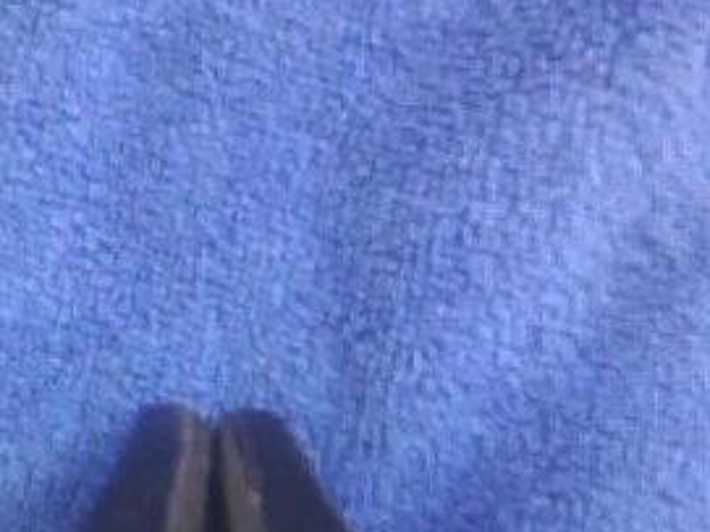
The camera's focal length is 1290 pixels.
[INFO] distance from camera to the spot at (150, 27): 116 millimeters
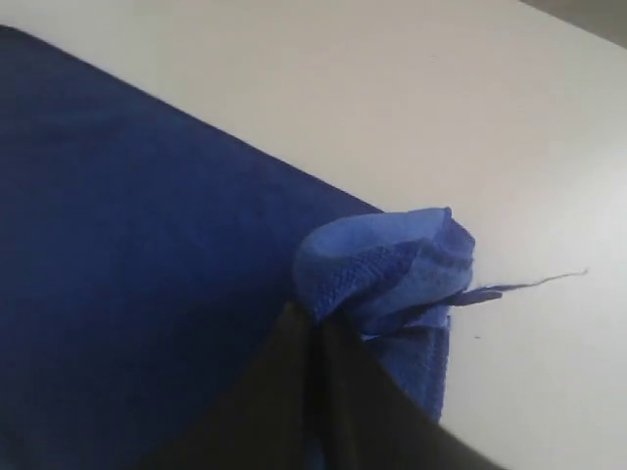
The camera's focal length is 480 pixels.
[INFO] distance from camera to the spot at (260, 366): 87 millimeters
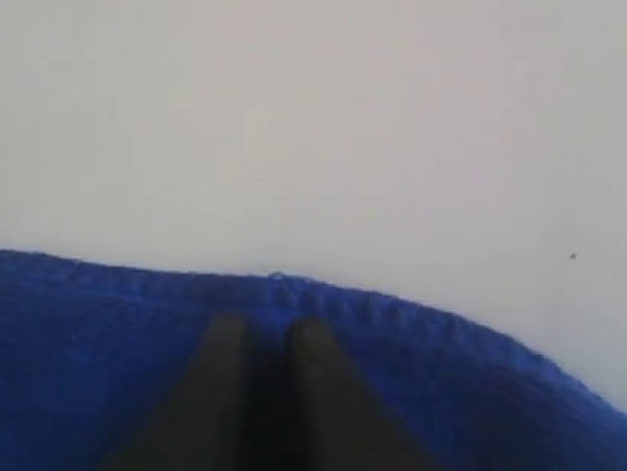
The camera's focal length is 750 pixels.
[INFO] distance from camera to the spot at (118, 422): 126 millimeters
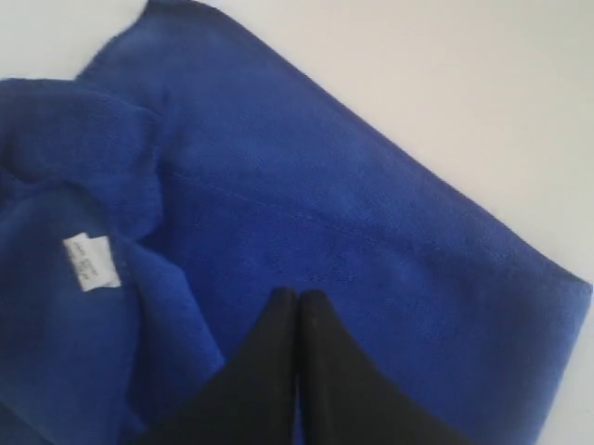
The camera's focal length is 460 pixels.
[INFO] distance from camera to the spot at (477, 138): 231 millimeters
